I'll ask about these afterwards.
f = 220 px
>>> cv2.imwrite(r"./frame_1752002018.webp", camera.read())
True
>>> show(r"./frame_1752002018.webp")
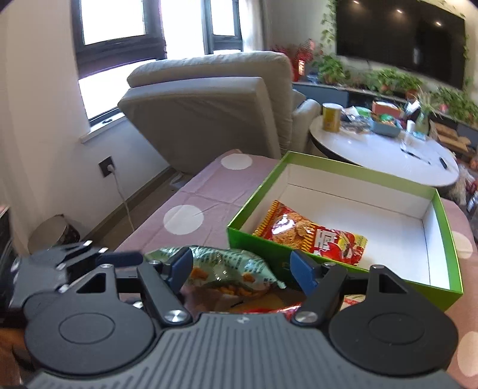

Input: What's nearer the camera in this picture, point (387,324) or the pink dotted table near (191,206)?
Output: point (387,324)
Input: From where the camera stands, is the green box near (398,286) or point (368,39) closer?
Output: the green box near (398,286)
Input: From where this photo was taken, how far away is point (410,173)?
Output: 589 mm
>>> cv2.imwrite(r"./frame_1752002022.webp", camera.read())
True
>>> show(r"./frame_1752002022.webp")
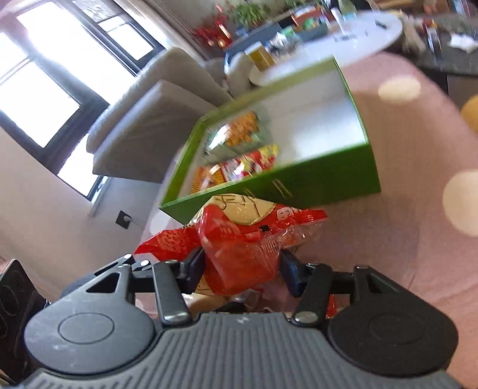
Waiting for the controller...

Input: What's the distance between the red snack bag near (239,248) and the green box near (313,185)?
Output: 115 mm
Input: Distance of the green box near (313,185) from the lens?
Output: 201 mm
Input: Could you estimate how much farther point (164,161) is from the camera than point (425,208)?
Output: 684 mm
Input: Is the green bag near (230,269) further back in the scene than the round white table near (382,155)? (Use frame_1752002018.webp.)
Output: no
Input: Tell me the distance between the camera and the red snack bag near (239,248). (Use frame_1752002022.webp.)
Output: 118 mm
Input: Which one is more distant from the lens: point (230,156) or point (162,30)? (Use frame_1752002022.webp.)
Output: point (162,30)
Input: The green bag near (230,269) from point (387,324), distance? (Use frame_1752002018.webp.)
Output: 148 mm
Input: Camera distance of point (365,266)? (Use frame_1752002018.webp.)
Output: 248 mm
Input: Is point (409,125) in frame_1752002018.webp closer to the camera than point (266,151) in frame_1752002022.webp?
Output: no
